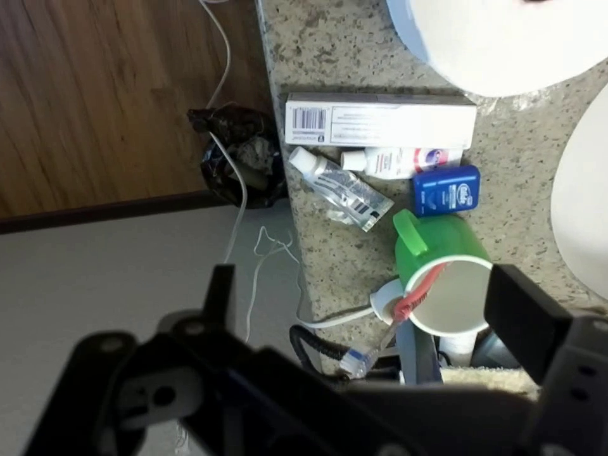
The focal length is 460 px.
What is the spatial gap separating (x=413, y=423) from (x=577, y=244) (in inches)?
17.20

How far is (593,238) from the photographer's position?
45.6cm

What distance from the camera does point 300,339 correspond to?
0.548 meters

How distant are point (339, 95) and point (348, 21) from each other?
0.178 feet

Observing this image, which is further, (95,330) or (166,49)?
(166,49)

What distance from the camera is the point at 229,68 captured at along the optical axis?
123.1 cm

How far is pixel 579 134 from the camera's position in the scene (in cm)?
39.5

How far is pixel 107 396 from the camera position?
8.8 centimetres

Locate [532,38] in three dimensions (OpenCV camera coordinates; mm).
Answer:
(119, -100, 253)

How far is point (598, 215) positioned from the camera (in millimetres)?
445

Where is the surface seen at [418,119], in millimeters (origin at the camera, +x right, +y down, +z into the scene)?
(87, -83, 362)

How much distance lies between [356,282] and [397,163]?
0.437 feet

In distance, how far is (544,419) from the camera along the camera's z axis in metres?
0.079

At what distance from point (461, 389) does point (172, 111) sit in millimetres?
1310

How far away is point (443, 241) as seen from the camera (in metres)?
0.379

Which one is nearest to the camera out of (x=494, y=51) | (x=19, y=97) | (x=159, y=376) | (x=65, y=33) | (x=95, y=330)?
(x=159, y=376)

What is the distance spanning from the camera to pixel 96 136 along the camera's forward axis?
1.335 meters

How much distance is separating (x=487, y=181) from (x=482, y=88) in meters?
0.162

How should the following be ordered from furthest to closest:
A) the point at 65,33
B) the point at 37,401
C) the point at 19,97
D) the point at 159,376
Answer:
the point at 19,97 → the point at 65,33 → the point at 37,401 → the point at 159,376

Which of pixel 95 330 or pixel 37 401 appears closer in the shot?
pixel 37 401

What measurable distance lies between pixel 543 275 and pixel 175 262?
81.3cm

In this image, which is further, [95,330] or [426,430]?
[95,330]

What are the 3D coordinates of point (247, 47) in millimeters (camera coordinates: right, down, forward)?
(-149, -471, 1207)
